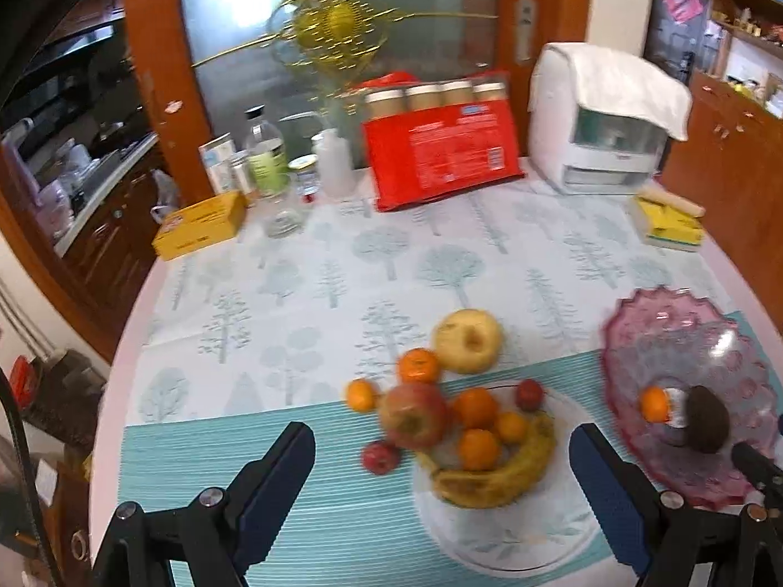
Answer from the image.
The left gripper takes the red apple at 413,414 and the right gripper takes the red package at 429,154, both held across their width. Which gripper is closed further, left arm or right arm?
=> left arm
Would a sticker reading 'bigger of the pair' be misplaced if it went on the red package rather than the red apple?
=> no
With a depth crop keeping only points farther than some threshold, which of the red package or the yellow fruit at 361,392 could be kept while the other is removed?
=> the red package
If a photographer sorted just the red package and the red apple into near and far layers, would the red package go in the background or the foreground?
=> the background
